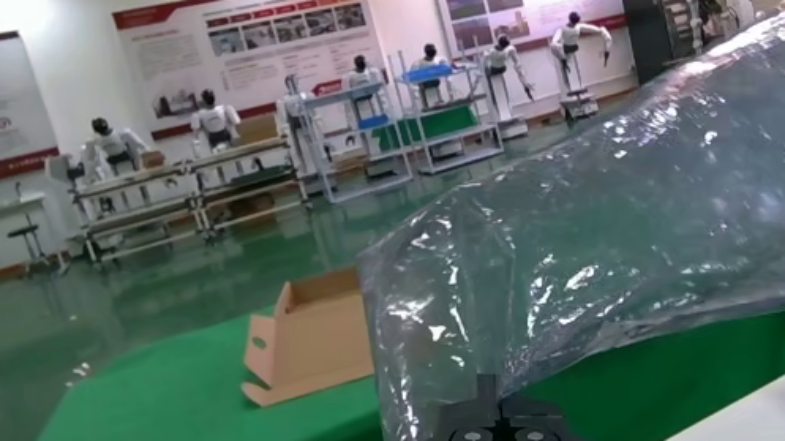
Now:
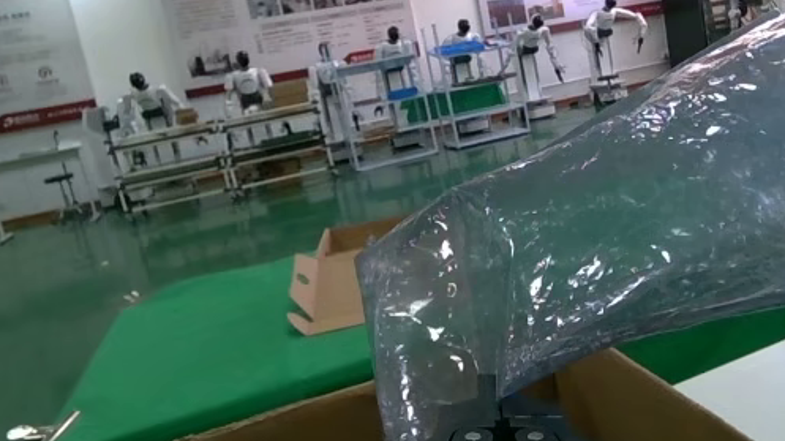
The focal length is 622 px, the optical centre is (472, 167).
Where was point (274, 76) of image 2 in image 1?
[241, 112]
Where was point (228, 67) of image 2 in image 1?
[194, 106]
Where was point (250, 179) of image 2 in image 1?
[222, 218]
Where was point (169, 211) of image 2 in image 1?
[140, 256]
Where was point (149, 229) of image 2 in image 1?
[120, 278]
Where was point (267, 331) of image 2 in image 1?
[222, 402]
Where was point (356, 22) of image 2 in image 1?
[322, 53]
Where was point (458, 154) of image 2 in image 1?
[433, 178]
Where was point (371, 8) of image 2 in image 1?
[337, 38]
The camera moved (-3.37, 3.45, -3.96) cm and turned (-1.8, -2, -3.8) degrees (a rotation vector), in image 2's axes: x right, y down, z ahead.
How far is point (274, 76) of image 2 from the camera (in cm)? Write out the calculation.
Same point in image 1: (241, 112)
Lens distortion: small
Without the rotation = (241, 112) rotated by (1.8, 2, 3.8) degrees = (269, 79)
Disparity in x = 269 - 274 = -5 px, too small to triangulate
Estimated depth: about 791.5 cm
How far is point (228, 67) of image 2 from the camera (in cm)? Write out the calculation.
Same point in image 1: (194, 106)
Lens distortion: small
Without the rotation = (194, 106) rotated by (1.8, 2, 3.8) degrees = (224, 70)
Disparity in x = 224 - 228 = -4 px, too small to triangulate
Estimated depth: about 773.7 cm
